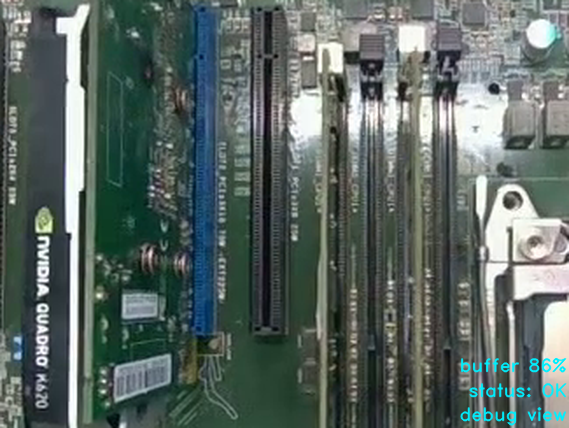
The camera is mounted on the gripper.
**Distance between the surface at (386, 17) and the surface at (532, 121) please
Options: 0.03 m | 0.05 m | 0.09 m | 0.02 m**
0.05 m

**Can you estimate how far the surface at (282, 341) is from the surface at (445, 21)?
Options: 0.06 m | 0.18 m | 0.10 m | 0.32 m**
0.10 m

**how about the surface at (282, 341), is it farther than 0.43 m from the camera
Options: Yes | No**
No

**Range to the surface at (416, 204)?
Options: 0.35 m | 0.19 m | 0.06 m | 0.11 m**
0.19 m

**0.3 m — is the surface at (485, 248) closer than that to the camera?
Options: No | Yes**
Yes

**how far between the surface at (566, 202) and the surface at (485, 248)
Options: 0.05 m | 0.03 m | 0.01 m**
0.03 m

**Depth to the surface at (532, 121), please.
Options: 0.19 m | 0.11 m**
0.19 m

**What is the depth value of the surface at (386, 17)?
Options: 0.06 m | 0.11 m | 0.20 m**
0.20 m

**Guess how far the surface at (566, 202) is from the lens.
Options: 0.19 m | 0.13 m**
0.19 m

